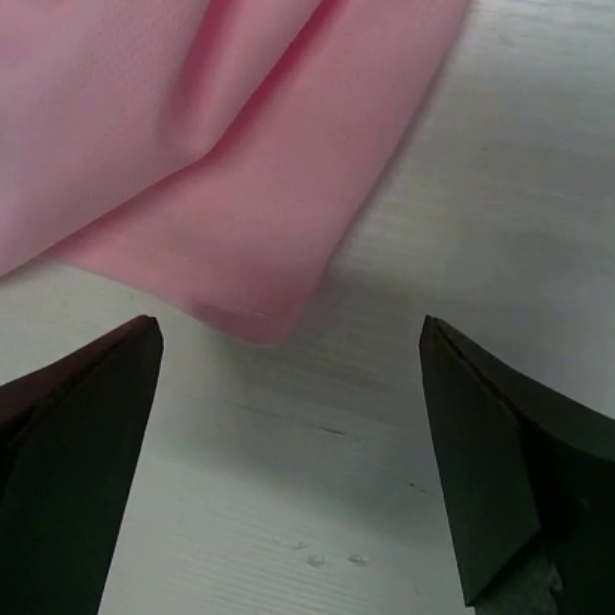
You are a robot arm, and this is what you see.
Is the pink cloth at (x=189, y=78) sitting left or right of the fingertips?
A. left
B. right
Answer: A
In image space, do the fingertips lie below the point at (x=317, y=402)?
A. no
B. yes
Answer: A
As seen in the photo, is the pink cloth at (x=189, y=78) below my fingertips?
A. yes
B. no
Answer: B
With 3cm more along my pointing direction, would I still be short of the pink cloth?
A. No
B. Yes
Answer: B
